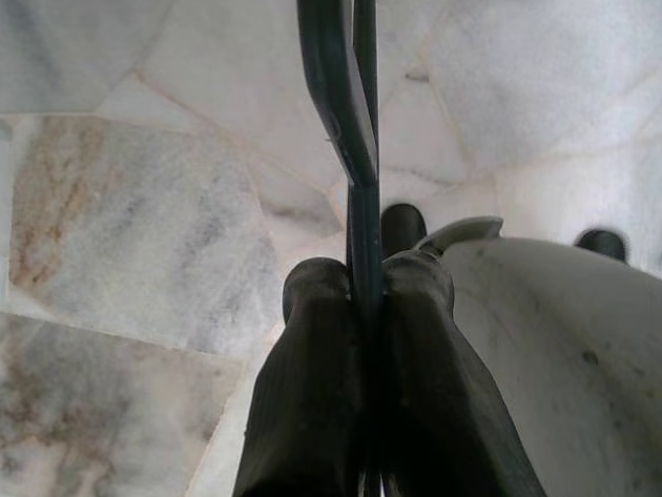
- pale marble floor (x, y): [129, 205]
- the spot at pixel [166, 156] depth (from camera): 24.0 inches
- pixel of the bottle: not in frame
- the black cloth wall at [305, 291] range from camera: no black cloth wall in view
